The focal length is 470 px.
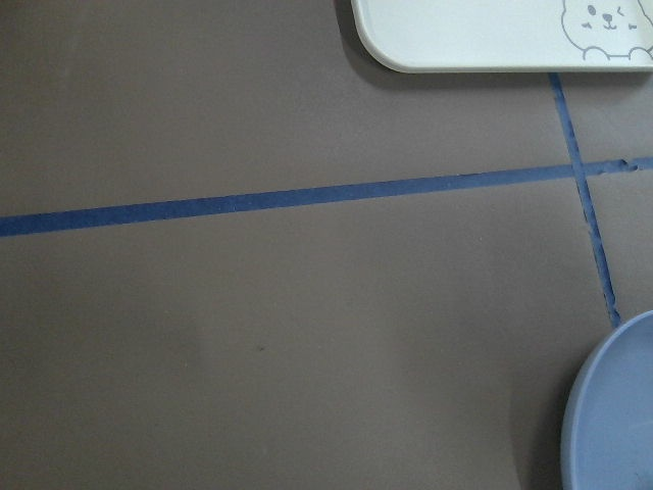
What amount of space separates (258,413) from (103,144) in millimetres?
166

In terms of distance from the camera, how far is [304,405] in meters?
0.261

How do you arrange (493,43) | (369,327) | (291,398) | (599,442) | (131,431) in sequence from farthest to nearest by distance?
(493,43) → (599,442) → (369,327) → (291,398) → (131,431)

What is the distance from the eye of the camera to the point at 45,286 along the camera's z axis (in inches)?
9.18

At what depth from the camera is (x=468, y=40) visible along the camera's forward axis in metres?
0.333

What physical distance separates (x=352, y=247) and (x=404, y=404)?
0.320 feet

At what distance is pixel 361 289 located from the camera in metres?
0.283

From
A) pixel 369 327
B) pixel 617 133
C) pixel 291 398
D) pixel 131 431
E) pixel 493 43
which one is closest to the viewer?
pixel 131 431

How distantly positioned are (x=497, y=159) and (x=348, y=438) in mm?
209

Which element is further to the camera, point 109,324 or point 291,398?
point 291,398

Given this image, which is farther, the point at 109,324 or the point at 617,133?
the point at 617,133

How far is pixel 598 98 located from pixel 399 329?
25.1cm

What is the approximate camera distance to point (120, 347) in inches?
9.39

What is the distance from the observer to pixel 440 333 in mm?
294

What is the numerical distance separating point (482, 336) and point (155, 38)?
0.874 ft

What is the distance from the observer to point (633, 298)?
347mm

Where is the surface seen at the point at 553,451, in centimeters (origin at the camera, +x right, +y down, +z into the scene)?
(14.5, 13.1, 30.4)

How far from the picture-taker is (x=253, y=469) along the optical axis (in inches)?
9.76

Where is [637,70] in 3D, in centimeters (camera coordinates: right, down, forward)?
(24.8, -14.1, 37.7)

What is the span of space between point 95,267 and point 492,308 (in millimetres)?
237

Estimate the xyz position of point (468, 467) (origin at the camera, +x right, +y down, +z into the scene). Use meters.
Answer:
(0.085, 0.132, 0.285)

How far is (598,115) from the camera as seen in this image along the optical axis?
36.8 centimetres
